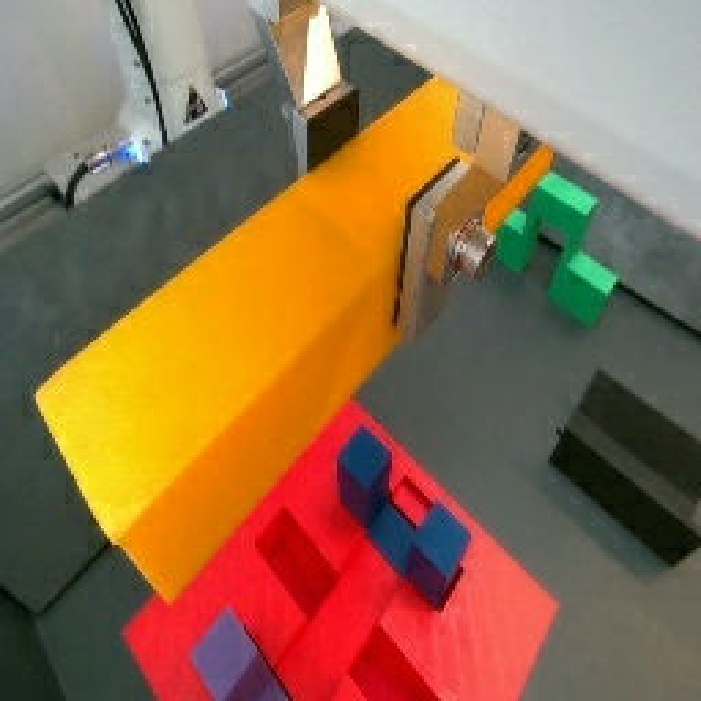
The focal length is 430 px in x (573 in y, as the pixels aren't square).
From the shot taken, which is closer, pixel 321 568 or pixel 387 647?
pixel 387 647

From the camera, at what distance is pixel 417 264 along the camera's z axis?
0.407 ft

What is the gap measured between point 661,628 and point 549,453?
136mm

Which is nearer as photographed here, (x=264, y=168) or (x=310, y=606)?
(x=310, y=606)

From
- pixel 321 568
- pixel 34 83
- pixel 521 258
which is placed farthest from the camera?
pixel 34 83

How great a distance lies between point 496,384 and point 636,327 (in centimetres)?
19.3

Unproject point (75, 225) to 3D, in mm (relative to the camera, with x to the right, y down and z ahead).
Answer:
(-240, -86, 382)

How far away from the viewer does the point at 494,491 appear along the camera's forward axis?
416 millimetres

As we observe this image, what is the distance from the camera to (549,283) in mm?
551

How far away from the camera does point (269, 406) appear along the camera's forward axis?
114 mm

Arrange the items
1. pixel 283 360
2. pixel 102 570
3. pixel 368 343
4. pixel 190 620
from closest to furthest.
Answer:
pixel 283 360 → pixel 368 343 → pixel 190 620 → pixel 102 570

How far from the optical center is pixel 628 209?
1.758ft

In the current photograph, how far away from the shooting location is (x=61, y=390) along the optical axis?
10.6 centimetres

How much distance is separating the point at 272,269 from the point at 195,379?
0.03 meters

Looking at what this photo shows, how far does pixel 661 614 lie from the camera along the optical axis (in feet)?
1.18

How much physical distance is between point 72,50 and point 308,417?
80.4 centimetres

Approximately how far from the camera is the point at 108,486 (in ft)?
0.32

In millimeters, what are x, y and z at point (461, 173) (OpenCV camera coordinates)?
(32, -36, 115)

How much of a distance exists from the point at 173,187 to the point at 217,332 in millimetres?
364

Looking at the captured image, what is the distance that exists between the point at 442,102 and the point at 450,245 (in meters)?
0.07

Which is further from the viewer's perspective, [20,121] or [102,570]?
[20,121]

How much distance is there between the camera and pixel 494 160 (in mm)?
106

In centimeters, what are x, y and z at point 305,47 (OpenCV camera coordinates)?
(-1.2, -7.3, 13.6)
